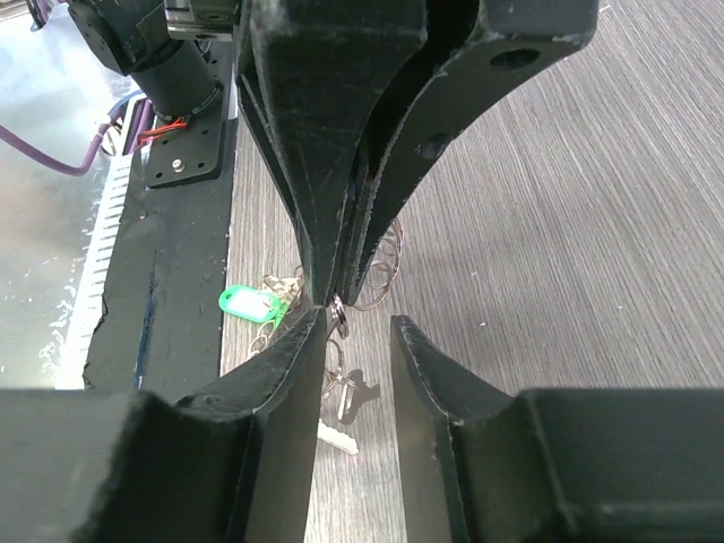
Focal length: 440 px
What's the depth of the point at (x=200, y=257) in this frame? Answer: Approx. 34.0 centimeters
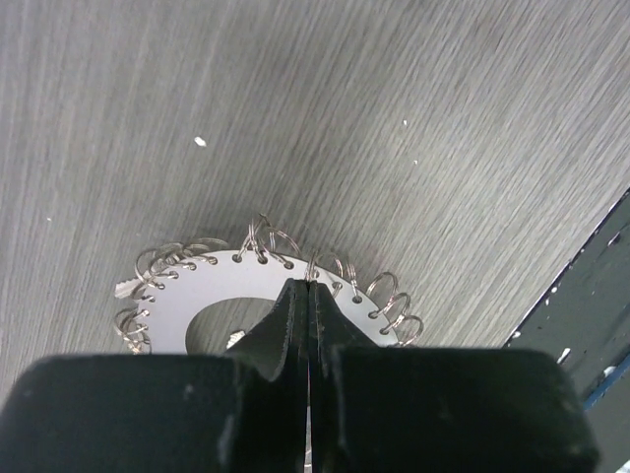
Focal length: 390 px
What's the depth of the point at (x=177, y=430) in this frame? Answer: Approx. 3.0 centimeters
